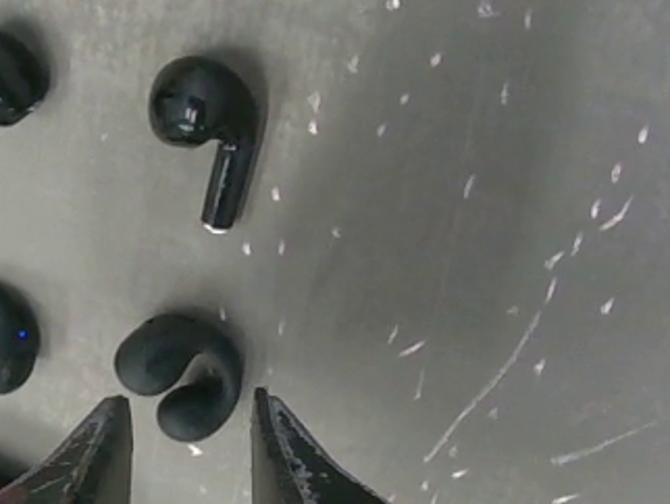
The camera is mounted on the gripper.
[request] Can you tell how far the spot at pixel (660, 11) is from the camera in inches? Digits only.
[reply] 4.8
[request] Quick one: the spot at pixel (390, 486) nearer the lens than the spot at pixel (102, 436)?
[reply] no
[request] What's the distance from my viewpoint to the spot at pixel (452, 496) in inches? Digits only.
[reply] 6.4
[request] How far into the scene is the spot at pixel (3, 250), counting from the camera in inches? Digits only.
[reply] 6.6
[request] How far apart, point to point, are the spot at pixel (660, 11) and the spot at pixel (221, 246) in inches? Digits only.
[reply] 3.1
[request] Estimate the distance between the camera and the spot at pixel (221, 246). Report lengths in inches. Digits only.
[reply] 6.1
